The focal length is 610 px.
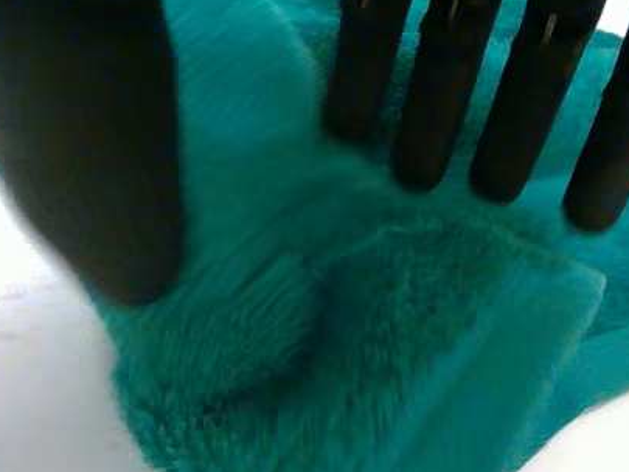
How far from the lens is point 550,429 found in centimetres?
15.4

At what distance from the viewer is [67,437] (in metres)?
0.11

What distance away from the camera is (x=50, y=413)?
0.12 m

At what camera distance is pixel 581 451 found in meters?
0.16

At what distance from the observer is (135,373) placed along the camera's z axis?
119mm

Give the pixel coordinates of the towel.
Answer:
(393, 373)

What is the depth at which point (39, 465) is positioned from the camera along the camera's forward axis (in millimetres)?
110
